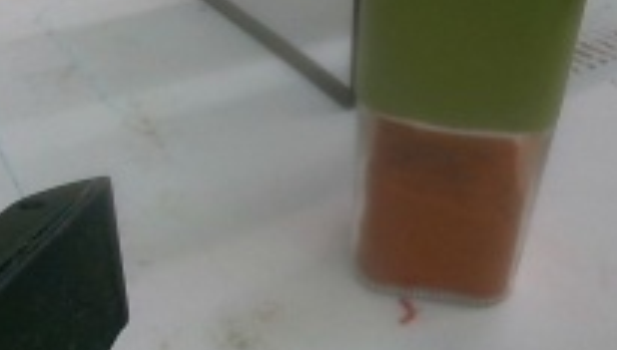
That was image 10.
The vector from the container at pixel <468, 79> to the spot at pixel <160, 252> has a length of 5.3 inches.
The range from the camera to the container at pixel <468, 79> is 6.8 inches.
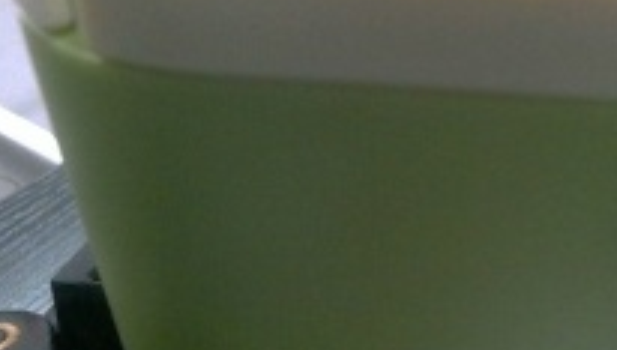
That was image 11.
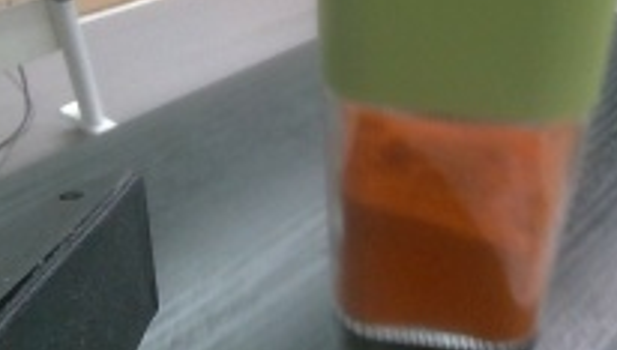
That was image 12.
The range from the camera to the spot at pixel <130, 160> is 9.8 inches.
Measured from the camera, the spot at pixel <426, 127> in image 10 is 7.3 inches away.
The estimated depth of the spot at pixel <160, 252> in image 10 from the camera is 9.8 inches.
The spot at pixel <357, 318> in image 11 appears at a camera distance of 2.2 inches.
